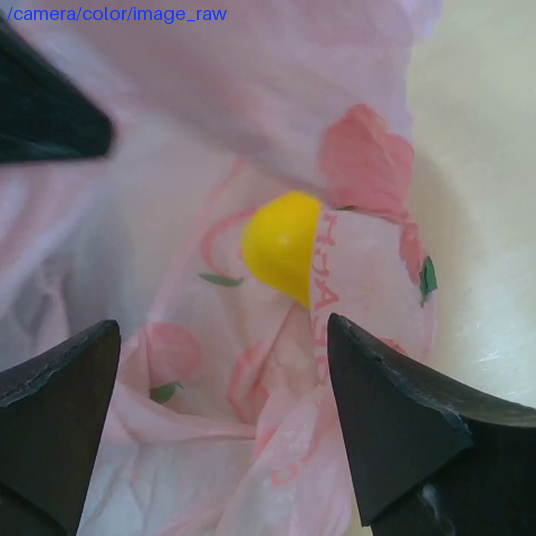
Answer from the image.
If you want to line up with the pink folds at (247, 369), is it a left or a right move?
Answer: right
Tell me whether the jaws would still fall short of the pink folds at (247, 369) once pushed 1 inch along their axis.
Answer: Yes
